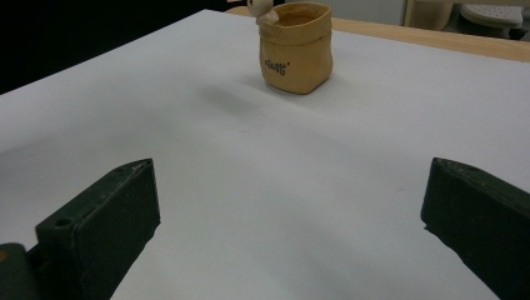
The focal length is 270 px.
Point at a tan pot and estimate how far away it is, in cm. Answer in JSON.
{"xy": [295, 53], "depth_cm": 27.2}
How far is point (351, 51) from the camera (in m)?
0.361
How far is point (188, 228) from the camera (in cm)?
20.2
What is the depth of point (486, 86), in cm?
25.8
